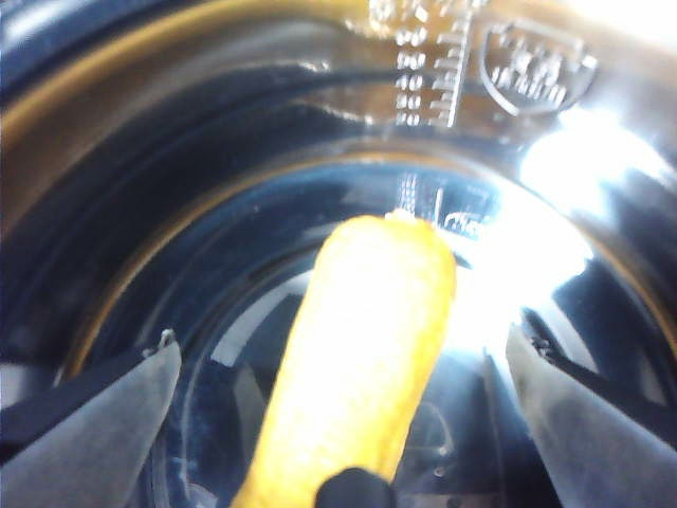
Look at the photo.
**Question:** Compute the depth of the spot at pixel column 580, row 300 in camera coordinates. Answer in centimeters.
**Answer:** 14.8

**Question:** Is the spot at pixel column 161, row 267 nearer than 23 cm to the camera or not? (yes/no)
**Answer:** Yes

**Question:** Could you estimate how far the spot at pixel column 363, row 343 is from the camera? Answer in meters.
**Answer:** 0.113

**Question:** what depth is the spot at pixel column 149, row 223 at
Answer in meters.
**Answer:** 0.139

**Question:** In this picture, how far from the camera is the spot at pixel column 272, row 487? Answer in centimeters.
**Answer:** 10.8

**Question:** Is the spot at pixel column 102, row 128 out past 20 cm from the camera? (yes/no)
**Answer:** No

